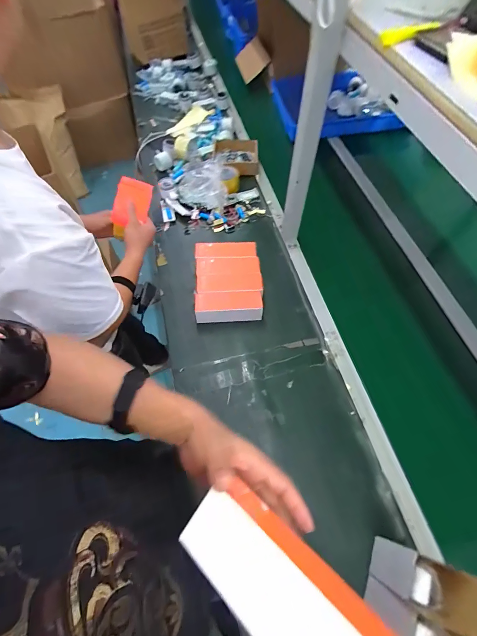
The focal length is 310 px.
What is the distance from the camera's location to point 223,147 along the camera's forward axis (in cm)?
113.3

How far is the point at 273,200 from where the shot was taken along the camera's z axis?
1052mm

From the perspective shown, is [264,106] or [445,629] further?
[264,106]

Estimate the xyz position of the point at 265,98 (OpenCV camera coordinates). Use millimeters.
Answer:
(111, -936, 1282)

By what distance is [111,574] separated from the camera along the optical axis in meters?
0.250

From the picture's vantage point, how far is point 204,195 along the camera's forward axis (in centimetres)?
102.7

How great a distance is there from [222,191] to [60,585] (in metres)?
0.996

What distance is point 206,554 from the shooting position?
0.947 ft

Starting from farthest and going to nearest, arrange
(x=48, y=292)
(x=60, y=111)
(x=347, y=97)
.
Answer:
1. (x=60, y=111)
2. (x=347, y=97)
3. (x=48, y=292)

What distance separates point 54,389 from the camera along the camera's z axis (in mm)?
362

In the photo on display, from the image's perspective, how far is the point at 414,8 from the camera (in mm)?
471

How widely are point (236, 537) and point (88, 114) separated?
2.306 m

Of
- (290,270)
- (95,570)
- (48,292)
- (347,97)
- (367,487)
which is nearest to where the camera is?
(95,570)

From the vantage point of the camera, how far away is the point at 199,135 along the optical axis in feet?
4.028

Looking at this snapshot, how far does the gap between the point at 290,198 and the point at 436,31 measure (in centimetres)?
42.9

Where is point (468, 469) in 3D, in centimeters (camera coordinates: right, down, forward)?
(71.2, 46.9, 100.6)

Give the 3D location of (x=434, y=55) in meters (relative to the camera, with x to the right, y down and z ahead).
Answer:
(0.267, -0.360, 0.419)

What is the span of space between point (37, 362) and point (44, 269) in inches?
5.14

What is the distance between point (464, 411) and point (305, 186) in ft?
2.907

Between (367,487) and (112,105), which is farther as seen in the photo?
(112,105)

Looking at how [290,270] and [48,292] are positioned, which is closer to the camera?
[48,292]

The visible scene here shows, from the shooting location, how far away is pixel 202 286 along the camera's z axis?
0.836 metres

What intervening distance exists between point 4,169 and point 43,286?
0.151 meters
